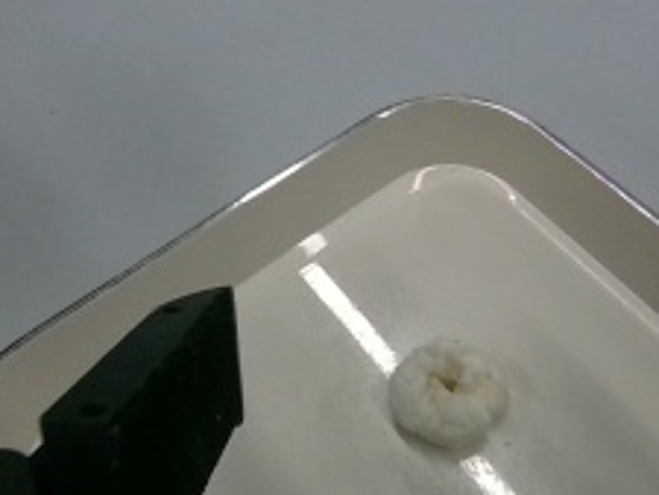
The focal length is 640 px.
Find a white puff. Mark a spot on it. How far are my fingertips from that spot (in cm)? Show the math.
Where the fingertips would meet: pixel (464, 327), depth ≈ 11.2 cm
White puff: pixel (449, 388), depth ≈ 12.5 cm
Ahead = object depth − fingertip depth = 12.5 − 11.2 = 1.3 cm
Right of the fingertips ≈ -0.2 cm
Down from the fingertips ≈ 1.3 cm
Distance = √(ahead² + right² + down²) = √(1.3² + (-0.2)² + 1.3²) = 1.8 cm
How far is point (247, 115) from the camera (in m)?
0.186
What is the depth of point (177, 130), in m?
0.185
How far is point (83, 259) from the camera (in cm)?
16.4
